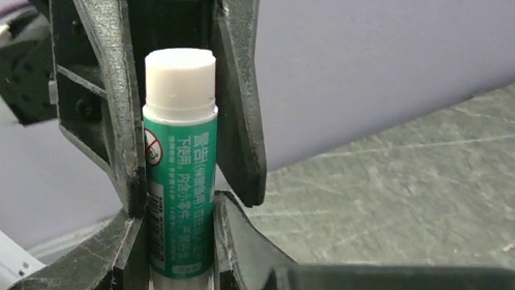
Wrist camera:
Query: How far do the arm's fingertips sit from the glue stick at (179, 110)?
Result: ~47 mm.
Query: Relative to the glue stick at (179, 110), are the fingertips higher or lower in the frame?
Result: Lower.
